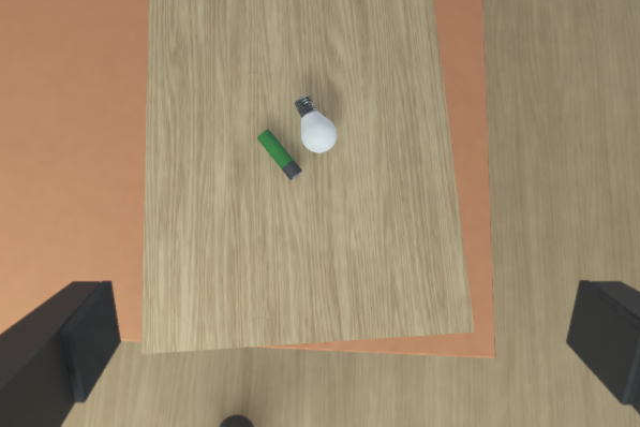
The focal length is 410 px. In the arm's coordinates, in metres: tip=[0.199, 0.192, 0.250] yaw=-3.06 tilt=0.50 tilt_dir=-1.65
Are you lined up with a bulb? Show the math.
Bulb: at (314, 127)
Spot straight below the gripper: (282, 266)
Error right in the picture ≈ 0.026 m
Error up in the picture ≈ 0.120 m
Picture right, in the arm's axes = (cos(yaw), sin(yaw)) = (cos(-3.06), sin(-3.06)) = (-0.997, -0.082)
Picture up, in the arm's axes = (-sin(yaw), cos(yaw)) = (0.082, -0.997)
Move = error right * picture right + error up * picture up = 0.026 * (-0.997, -0.082) + 0.120 * (0.082, -0.997) = (-0.016, -0.122) m
New position = tip + move = (0.199, 0.192) + (-0.016, -0.122) = (0.183, 0.070) m
Distance to move = sqrt((-0.016)^2 + (-0.122)^2) = 0.123 m
Lined up (within 0.02 m)? 0.123 >= 0.02, so no
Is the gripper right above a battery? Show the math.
Battery: at (279, 155)
Spot straight below the gripper: (282, 266)
Error right in the picture ≈ -0.004 m
Error up in the picture ≈ 0.099 m
Picture right, in the arm's axes = (cos(yaw), sin(yaw)) = (cos(-3.06), sin(-3.06)) = (-0.997, -0.082)
Picture up, in the arm's axes = (-sin(yaw), cos(yaw)) = (0.082, -0.997)
Move = error right * picture right + error up * picture up = -0.004 * (-0.997, -0.082) + 0.099 * (0.082, -0.997) = (0.012, -0.098) m
New position = tip + move = (0.199, 0.192) + (0.012, -0.098) = (0.211, 0.094) m
Distance to move = sqrt(0.012^2 + (-0.098)^2) = 0.099 m
Lined up (within 0.02 m)? 0.099 >= 0.02, so no
